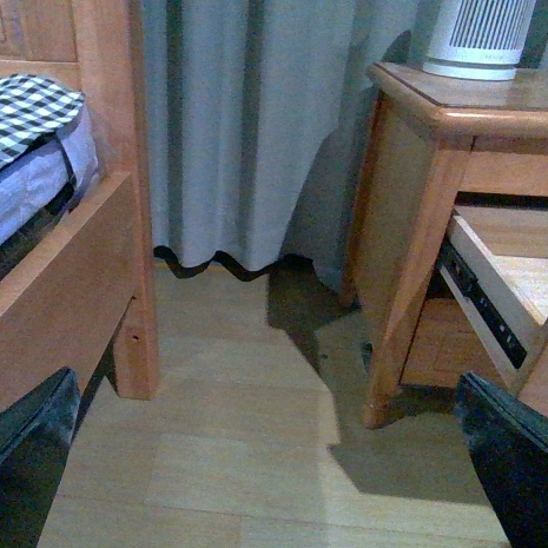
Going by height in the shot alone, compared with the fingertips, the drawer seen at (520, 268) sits higher.
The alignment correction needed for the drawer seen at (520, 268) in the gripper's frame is 27.8 cm right and 13.7 cm down.
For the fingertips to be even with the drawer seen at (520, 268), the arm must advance 32.1 cm.
